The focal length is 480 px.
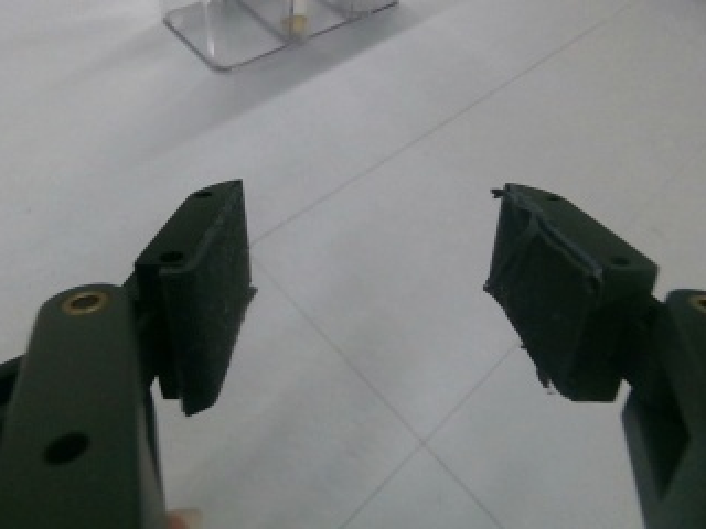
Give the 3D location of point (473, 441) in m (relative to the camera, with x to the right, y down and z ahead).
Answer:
(0.037, 0.055, 0.150)

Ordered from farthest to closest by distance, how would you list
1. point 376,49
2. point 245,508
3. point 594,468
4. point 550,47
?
point 550,47
point 376,49
point 594,468
point 245,508

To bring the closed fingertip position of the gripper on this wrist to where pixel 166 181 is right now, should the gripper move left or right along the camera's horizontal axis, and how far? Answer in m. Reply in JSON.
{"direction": "left", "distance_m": 0.077}

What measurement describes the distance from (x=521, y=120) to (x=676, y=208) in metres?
0.08

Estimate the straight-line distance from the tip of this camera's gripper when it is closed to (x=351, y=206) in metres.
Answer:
0.09

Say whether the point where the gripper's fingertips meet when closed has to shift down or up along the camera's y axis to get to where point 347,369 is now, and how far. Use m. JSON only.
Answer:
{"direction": "down", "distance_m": 0.039}

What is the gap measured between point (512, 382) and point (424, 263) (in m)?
0.05

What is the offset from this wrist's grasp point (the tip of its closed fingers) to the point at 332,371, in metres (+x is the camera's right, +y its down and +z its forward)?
(-0.009, 0.040, 0.049)

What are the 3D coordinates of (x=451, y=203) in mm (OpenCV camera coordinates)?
(41, -26, 203)

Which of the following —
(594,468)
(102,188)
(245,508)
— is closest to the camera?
(245,508)

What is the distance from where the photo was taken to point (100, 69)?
0.723 ft

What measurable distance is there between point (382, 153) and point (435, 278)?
67 mm

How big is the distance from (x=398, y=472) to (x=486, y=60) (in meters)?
0.22

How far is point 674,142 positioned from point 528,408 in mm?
174

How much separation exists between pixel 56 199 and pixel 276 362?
108 mm

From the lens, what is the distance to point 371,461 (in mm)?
143

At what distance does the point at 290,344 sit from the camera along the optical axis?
0.524 ft

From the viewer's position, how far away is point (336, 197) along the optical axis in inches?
7.77

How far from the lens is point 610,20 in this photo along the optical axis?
0.30 metres

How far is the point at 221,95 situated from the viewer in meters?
0.22

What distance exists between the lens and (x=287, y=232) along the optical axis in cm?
18.4

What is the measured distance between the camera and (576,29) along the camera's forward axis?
0.29m

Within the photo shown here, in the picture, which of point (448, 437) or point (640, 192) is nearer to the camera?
point (448, 437)

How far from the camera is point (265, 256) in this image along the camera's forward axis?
177 mm

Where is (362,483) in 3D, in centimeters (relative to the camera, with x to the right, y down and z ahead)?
(0.3, 6.4, 13.9)

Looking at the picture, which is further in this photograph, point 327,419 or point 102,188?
point 102,188

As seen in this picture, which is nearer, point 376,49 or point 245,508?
point 245,508
